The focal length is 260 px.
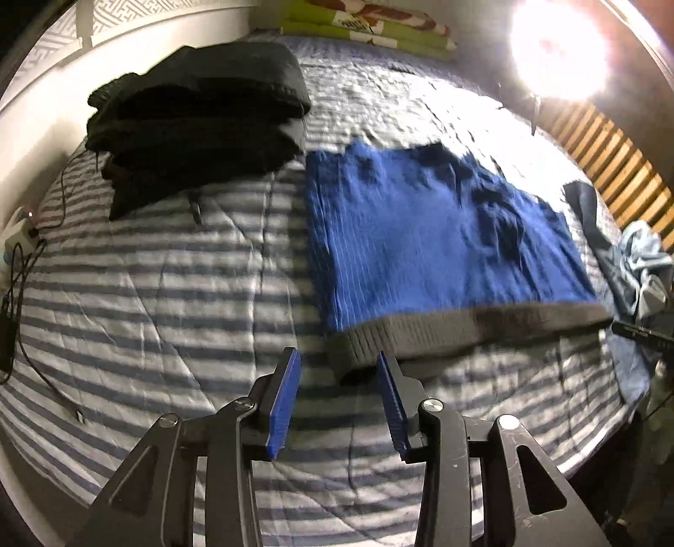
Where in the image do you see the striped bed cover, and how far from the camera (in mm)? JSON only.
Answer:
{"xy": [160, 295], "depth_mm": 191}

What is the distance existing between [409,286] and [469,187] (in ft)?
0.583

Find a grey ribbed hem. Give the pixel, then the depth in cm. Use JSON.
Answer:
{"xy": [455, 333], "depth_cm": 17.7}

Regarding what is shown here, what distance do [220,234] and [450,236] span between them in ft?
0.743

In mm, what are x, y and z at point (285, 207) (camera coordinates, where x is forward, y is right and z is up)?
(249, -53, 79)

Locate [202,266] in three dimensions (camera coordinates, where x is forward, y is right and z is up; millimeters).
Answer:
(209, -121, 18)

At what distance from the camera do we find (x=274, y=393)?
85 millimetres

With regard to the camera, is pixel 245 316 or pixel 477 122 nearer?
pixel 245 316

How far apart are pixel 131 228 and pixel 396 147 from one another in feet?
1.172

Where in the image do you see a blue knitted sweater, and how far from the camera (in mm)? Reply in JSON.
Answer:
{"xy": [426, 236], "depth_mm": 239}

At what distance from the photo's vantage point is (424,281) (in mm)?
214

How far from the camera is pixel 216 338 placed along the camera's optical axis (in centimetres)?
18.5

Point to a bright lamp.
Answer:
[556,51]

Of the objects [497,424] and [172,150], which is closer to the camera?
[497,424]

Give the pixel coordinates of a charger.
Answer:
(8, 340)

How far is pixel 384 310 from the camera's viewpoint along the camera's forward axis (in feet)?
0.638

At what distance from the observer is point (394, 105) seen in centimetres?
40.5

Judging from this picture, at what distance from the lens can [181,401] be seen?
15.8 cm

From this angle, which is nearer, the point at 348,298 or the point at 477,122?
the point at 348,298

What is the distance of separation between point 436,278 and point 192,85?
0.946 feet

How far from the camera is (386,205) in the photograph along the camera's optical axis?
0.251 meters

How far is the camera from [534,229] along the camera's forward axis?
0.886ft
